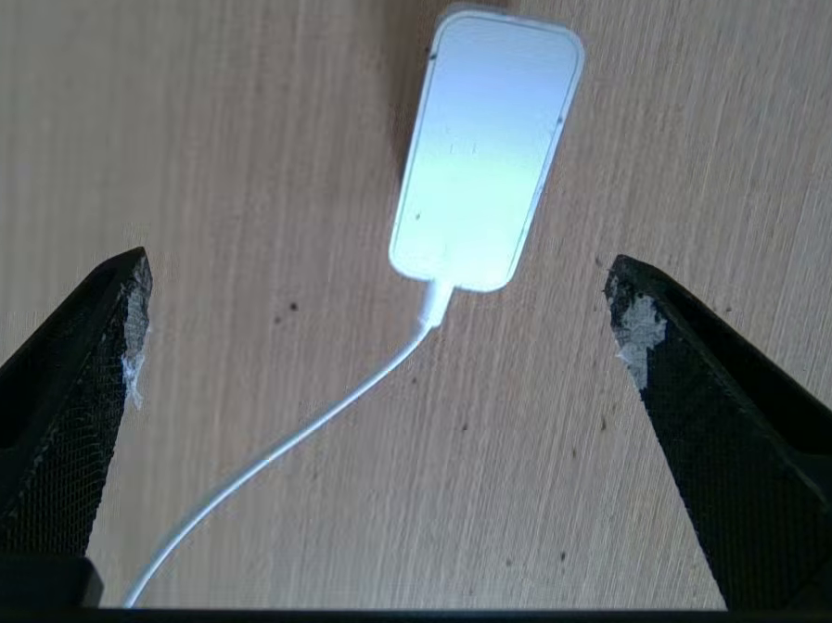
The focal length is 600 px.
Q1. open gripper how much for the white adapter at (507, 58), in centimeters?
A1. 2.8 centimeters

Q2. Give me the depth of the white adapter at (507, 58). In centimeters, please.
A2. 11.2 centimeters

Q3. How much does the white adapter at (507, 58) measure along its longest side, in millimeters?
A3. 55 millimeters

